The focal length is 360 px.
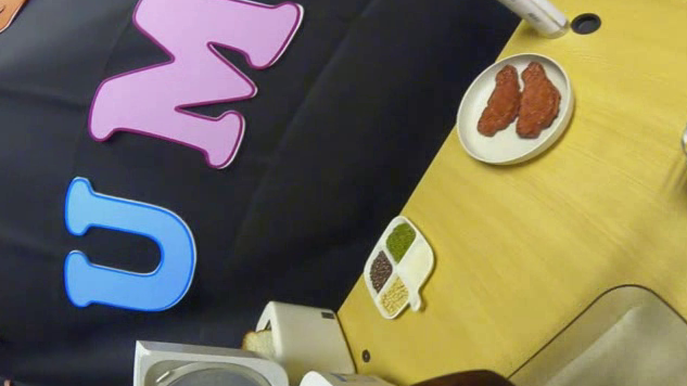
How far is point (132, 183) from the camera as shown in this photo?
57.1cm

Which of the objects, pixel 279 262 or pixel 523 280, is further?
pixel 279 262

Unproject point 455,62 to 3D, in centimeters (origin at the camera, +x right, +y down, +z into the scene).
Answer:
(22.0, -31.4, 64.5)

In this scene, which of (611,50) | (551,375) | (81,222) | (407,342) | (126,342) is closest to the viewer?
(551,375)

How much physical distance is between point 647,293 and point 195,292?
2.521 feet

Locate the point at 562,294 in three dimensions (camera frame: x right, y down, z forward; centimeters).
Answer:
(23.5, 11.2, 30.2)

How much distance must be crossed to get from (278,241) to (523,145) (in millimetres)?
499

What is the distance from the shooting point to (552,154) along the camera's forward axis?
0.38 meters

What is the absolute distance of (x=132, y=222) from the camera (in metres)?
0.59

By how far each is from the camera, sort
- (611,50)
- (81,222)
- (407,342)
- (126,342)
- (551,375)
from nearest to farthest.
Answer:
(551,375) → (611,50) → (407,342) → (81,222) → (126,342)

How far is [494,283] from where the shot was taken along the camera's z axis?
1.292 ft

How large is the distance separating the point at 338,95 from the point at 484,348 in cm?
52.5

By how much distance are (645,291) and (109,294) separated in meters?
0.89

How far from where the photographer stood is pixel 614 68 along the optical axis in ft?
1.03

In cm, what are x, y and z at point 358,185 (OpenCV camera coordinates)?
(3.0, -1.7, 69.8)

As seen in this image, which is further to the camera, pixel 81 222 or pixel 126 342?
pixel 126 342

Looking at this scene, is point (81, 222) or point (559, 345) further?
point (81, 222)

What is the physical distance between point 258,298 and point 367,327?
0.881ft

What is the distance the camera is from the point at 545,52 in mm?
432

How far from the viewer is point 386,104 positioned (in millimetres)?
649

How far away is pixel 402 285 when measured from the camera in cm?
53.5

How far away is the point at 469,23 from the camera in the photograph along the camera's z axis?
61.7 centimetres

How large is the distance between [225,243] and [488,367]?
21.23 inches
